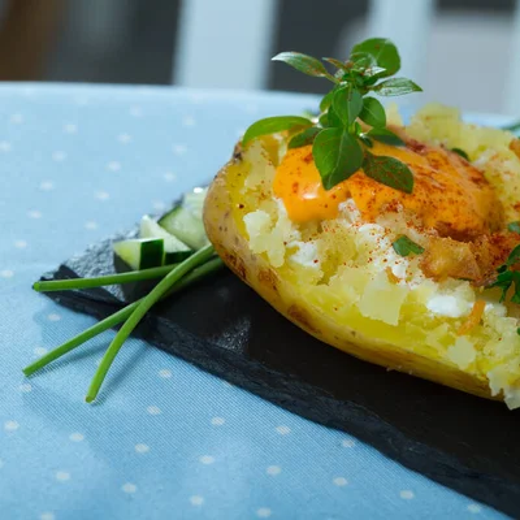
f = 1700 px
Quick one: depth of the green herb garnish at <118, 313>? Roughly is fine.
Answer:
0.36 meters
